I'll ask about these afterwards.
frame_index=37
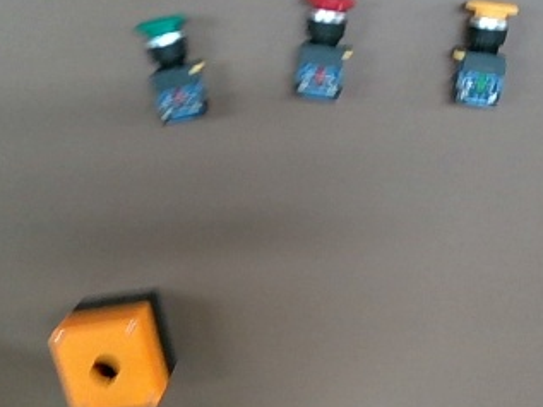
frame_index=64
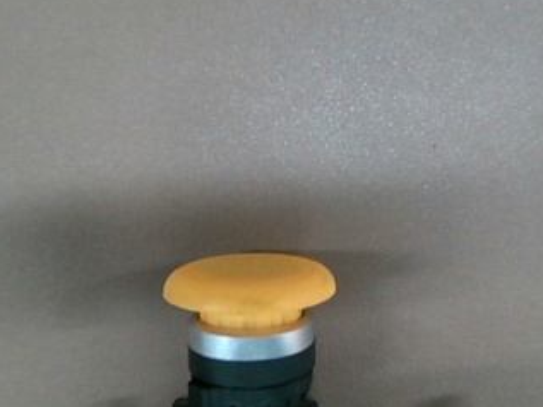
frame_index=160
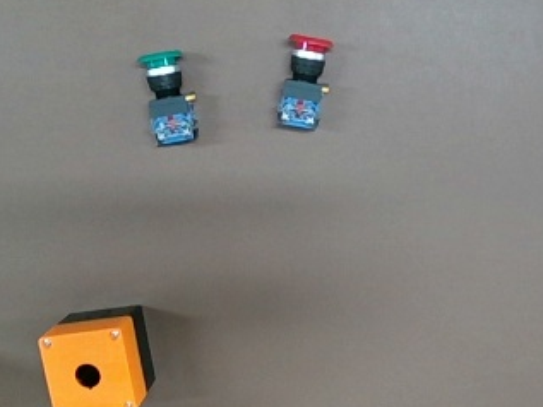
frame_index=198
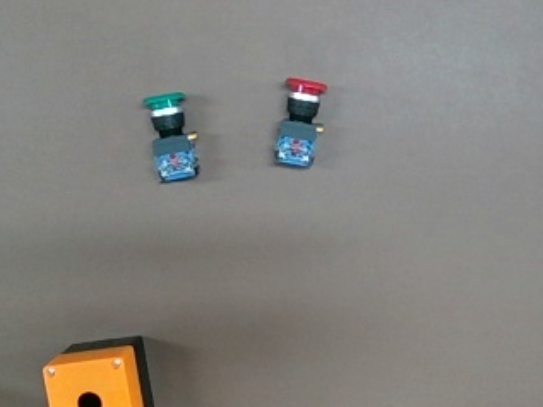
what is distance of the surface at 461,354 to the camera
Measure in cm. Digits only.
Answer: 63.6
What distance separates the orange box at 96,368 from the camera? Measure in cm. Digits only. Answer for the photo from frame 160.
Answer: 61.0
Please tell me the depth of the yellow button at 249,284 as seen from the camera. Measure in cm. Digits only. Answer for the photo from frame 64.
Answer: 15.7
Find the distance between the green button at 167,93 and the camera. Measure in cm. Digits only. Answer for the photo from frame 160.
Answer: 58.7
